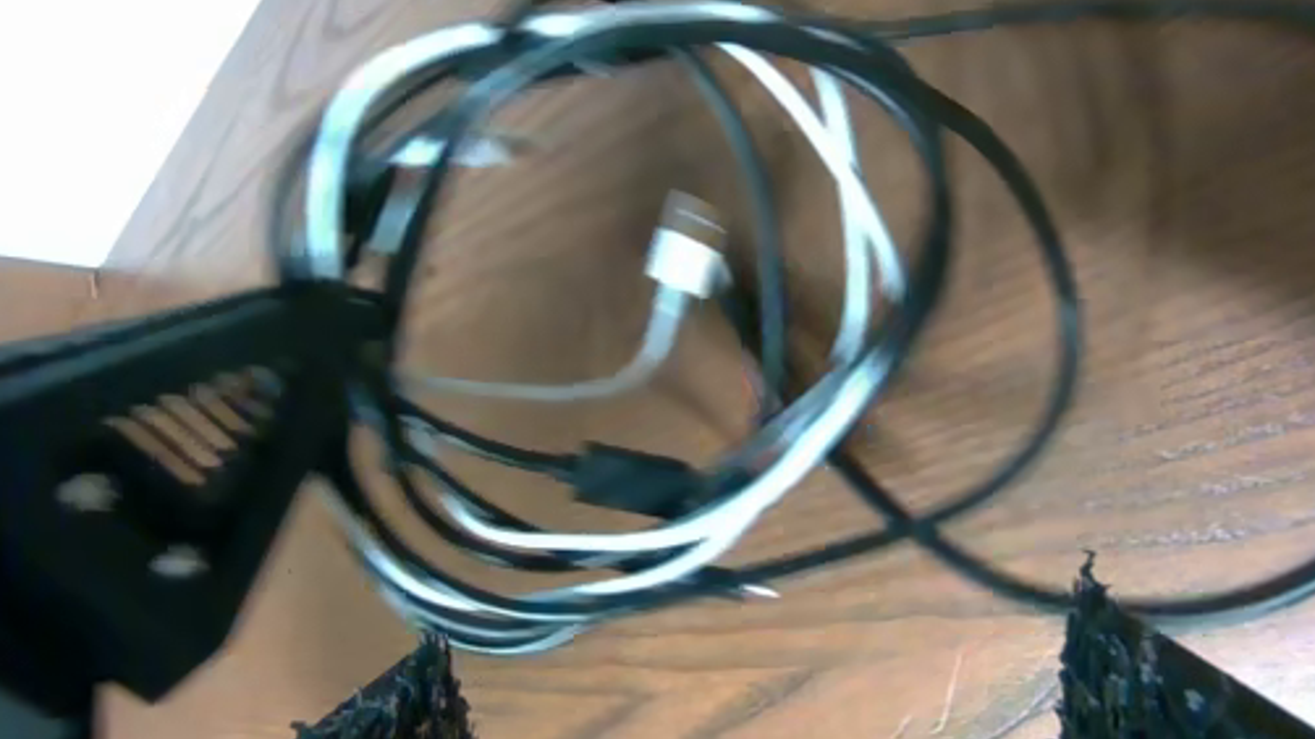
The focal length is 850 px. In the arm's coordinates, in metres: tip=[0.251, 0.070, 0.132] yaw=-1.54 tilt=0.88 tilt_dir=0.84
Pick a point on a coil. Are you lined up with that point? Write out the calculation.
Coil: pixel (664, 315)
Where the gripper would land if lowered straight down: (1136, 599)
Error right in the image ≈ -0.159 m
Error up in the image ≈ 0.092 m
Image right, in the arm's axes = (cos(yaw), sin(yaw)) = (cos(-1.54), sin(-1.54)) = (0.031, -1.000)
Image up, in the arm's axes = (-sin(yaw), cos(yaw)) = (1.000, 0.031)
Move = error right · image right + error up · image up = -0.159 · (0.031, -1.000) + 0.092 · (1.000, 0.031) = (0.087, 0.162) m
Goal = tip + move = (0.251, 0.070) + (0.087, 0.162) = (0.338, 0.232) m
Distance to move = √(0.087² + 0.162²) = 0.184 m
Lined up (within 0.02 m)? 0.184 ≥ 0.02, so no
